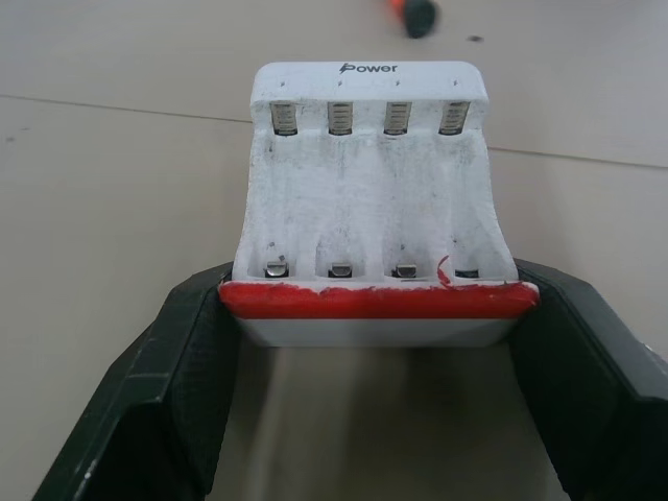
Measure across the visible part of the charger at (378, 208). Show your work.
Actual size ≈ 6.6 cm
Edge pixels: (377, 62), (379, 345)
Size in pixels = √((379 - 377)² + (345 - 62)²) = 283 px
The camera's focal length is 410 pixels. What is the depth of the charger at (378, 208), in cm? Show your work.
Depth = focal length × actual size / size in pixels = 410 × 6.6 / 283 = 9.6 cm
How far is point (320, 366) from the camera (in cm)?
9.3
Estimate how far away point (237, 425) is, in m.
0.086
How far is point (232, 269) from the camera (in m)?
0.083
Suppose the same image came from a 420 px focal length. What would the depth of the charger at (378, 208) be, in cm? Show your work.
Depth = focal length × actual size / size in pixels = 420 × 6.6 / 283 = 9.8 cm
